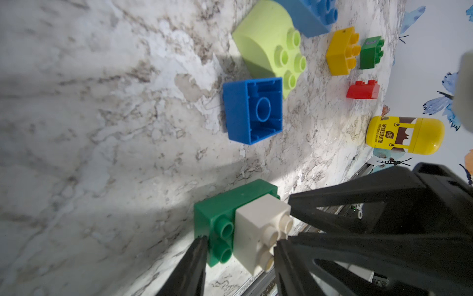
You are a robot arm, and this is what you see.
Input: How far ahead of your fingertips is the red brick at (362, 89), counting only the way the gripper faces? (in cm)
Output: 20.2 cm in the pointing direction.
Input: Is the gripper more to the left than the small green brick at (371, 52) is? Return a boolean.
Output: true
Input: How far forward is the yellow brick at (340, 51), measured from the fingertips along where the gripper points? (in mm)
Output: 139 mm from the fingertips.
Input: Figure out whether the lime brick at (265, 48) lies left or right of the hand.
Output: The lime brick at (265, 48)? right.
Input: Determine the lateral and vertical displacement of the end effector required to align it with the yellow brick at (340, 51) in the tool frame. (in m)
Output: In the gripper frame, pointing the fingers straight at the yellow brick at (340, 51) calls for a shift of 0.108 m right and 0.097 m up.
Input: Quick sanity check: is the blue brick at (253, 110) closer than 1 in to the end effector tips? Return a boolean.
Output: false
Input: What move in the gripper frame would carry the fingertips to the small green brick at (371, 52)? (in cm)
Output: Move the gripper 20.8 cm right, 10.0 cm up and 23.5 cm forward.
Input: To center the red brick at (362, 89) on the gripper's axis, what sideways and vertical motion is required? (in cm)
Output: The in-plane displacement from the gripper axis to the red brick at (362, 89) amounts to 18.9 cm right and 5.2 cm up.
